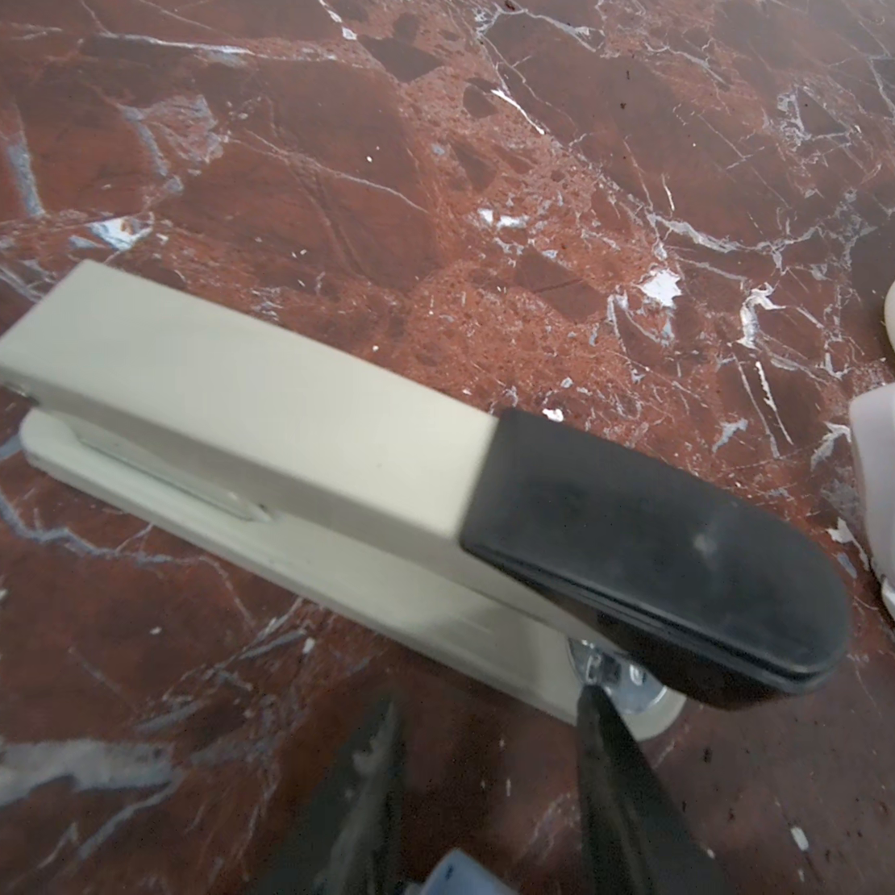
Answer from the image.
The lateral shift required before the jaws line up with the stapler at (255, 421) is 3.6 cm to the left.
Along the tool axis, the stapler at (255, 421) sits beyond the tool tip by 1.6 cm.
In the eye-in-hand camera, the up/down gap between the gripper's aim and the stapler at (255, 421) is 4.7 cm up.
